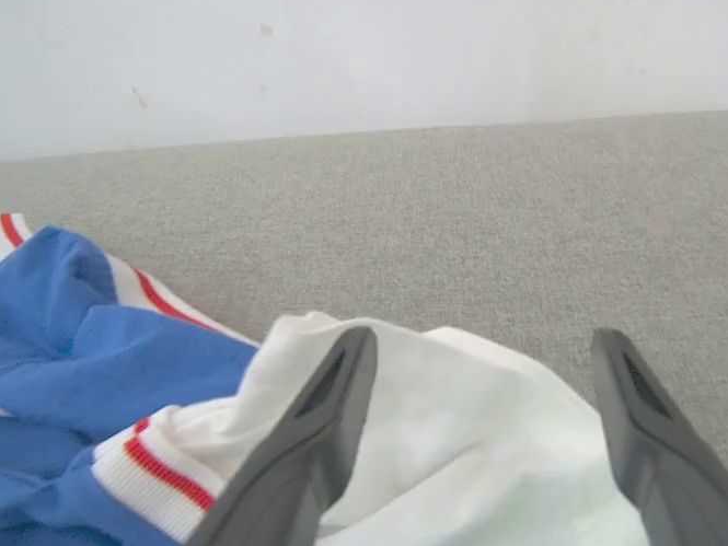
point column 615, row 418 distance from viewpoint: 3.3 in
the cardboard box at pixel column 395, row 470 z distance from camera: cardboard box not visible
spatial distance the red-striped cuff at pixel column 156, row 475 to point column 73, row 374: 2.4 in
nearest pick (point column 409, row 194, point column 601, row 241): point column 601, row 241
